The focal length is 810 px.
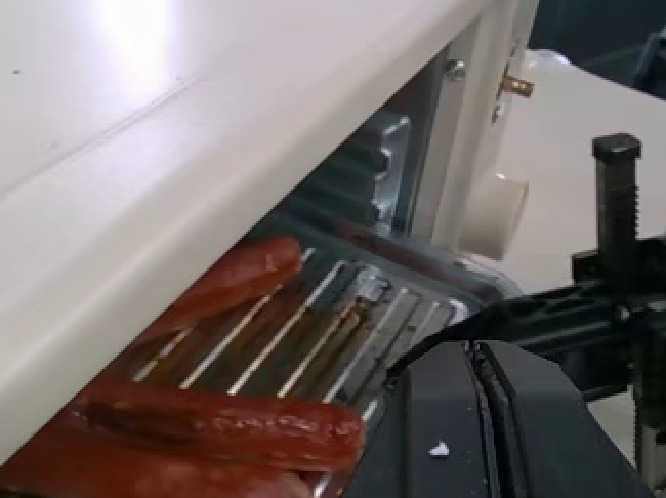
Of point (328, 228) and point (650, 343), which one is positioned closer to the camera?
point (650, 343)

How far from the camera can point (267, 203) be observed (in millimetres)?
131

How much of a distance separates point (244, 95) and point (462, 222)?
19.5 centimetres

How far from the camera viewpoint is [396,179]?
0.302 meters

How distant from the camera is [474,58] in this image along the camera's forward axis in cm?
26.7

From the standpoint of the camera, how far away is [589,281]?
0.252 m

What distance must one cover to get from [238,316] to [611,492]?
0.219m

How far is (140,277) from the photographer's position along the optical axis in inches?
4.17

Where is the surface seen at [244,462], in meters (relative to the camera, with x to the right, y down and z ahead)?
(-0.024, 0.059, 0.223)

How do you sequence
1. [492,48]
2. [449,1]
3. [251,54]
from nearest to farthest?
[251,54], [449,1], [492,48]

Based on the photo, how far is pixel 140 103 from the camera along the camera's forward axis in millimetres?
135

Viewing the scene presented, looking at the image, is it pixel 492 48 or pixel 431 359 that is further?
pixel 492 48

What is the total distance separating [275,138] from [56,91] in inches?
1.39

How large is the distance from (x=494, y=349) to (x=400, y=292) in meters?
0.209

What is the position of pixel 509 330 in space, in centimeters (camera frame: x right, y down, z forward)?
(5.2, 2.4, 23.6)

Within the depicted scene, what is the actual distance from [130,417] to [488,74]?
16.2 centimetres

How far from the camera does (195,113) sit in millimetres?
135

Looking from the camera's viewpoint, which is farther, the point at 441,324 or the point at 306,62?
the point at 441,324

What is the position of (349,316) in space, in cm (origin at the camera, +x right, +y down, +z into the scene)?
(0.6, 2.4, 28.6)

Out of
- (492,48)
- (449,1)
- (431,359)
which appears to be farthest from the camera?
(492,48)

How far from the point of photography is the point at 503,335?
235 mm

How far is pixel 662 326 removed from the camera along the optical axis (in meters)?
0.215
